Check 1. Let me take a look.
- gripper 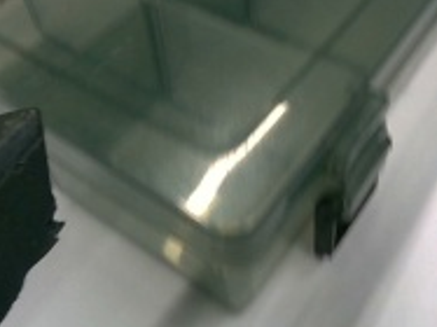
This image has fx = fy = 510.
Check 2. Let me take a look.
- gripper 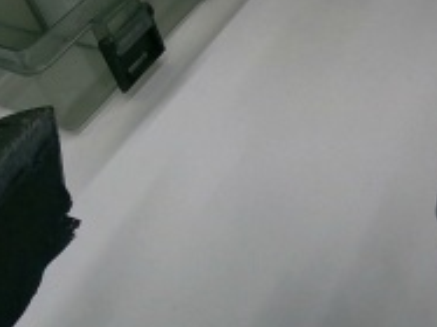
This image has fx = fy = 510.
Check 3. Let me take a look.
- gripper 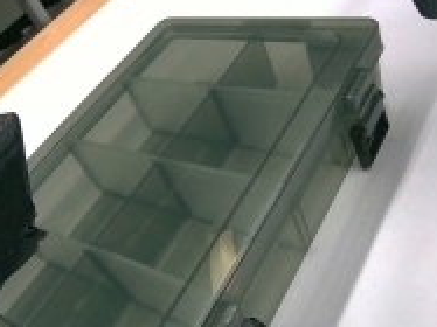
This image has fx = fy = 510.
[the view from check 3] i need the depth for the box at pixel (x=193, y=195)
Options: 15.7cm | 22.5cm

22.5cm

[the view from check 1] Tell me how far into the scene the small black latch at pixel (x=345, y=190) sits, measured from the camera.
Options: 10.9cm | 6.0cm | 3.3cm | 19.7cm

10.9cm

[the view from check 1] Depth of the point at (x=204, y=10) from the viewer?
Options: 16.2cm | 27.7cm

16.2cm

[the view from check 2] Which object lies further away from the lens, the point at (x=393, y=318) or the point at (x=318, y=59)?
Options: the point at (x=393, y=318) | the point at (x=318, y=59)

the point at (x=318, y=59)

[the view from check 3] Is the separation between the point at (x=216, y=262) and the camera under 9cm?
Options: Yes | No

No

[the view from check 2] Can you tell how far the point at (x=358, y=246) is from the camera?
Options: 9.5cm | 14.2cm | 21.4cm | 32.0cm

14.2cm

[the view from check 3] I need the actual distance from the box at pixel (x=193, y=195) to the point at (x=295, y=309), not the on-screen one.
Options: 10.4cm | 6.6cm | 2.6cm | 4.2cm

6.6cm

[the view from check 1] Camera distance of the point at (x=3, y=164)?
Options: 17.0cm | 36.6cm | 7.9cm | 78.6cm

7.9cm

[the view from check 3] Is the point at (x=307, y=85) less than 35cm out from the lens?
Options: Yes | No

Yes

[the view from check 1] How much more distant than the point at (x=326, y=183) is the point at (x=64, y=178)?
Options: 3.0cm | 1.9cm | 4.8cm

3.0cm

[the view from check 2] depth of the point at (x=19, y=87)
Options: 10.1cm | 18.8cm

18.8cm

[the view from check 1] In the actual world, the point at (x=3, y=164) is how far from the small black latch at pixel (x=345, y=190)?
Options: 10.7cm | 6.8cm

6.8cm

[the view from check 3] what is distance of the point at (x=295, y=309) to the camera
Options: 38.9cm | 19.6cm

19.6cm

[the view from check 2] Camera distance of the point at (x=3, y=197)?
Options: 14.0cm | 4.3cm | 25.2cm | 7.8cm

7.8cm

